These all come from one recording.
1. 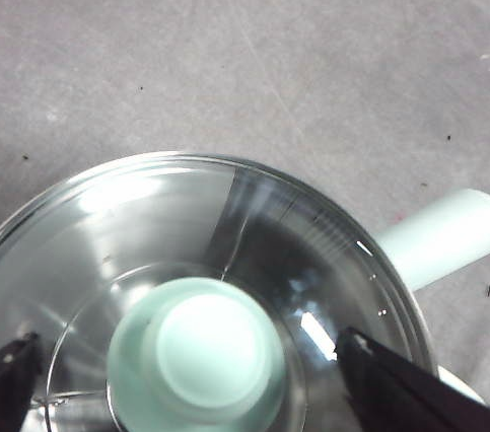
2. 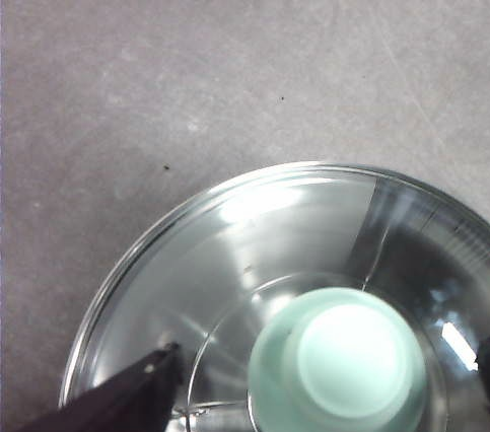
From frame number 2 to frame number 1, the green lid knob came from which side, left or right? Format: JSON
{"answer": "right"}
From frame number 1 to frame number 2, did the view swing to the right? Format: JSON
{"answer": "no"}
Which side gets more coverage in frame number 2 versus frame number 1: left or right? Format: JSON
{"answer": "left"}
